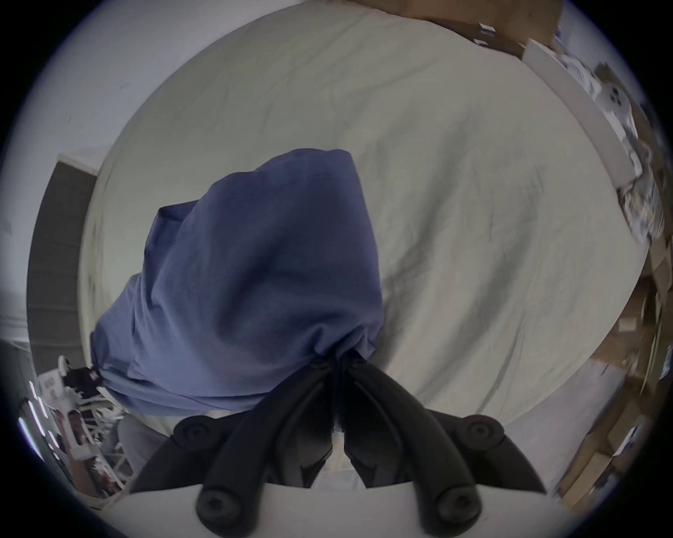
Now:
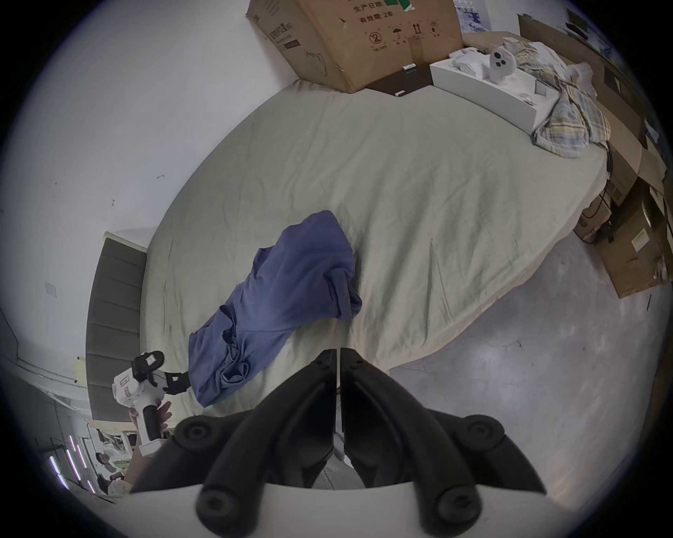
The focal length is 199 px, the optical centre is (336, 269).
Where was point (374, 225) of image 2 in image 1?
[439, 222]
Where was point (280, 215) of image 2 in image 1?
[237, 141]
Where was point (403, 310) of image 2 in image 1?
hidden
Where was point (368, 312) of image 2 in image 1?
hidden
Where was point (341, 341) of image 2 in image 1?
hidden
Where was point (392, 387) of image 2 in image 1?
on the gripper
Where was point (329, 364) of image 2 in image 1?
on the gripper
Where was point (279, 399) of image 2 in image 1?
on the gripper
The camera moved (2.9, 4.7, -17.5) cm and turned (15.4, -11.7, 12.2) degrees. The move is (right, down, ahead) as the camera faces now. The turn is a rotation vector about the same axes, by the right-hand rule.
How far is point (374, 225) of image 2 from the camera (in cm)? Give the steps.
Same point in image 1: (439, 222)
Lens distortion: too large to triangulate
Depth by eye ≈ 28.0 cm
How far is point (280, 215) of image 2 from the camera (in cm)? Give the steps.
Same point in image 1: (237, 141)
Lens distortion: too large to triangulate
Depth by eye ≈ 37.1 cm
